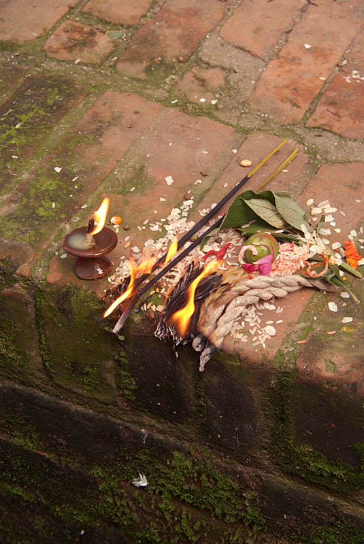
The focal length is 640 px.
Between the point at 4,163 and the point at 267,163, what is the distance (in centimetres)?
117

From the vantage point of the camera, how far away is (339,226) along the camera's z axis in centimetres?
256

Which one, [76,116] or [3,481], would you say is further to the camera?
[76,116]

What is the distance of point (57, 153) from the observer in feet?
9.53

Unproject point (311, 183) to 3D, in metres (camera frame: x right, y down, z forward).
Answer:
(0.55, -0.38, 2.73)

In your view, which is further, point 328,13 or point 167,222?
point 328,13

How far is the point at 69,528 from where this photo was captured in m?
2.41

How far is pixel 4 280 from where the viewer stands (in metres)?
2.52

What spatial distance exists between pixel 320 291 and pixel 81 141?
51.8 inches

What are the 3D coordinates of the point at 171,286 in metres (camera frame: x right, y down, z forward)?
(-0.04, 0.05, 2.36)

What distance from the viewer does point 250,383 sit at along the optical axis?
7.38ft

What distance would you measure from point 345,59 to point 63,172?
5.06 feet

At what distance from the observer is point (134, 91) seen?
3.18 metres

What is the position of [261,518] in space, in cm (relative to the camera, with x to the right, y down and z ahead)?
(29, 91, 238)

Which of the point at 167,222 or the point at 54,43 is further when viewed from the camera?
the point at 54,43

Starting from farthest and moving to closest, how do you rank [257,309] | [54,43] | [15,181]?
[54,43] > [15,181] > [257,309]

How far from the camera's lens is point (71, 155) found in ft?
9.46

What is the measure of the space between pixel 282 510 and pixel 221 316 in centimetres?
77

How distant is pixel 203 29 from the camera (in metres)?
3.42

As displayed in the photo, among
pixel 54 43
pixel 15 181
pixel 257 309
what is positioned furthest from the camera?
pixel 54 43

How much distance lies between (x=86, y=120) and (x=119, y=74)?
387 mm

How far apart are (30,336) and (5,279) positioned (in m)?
0.26

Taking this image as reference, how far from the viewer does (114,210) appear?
2654mm
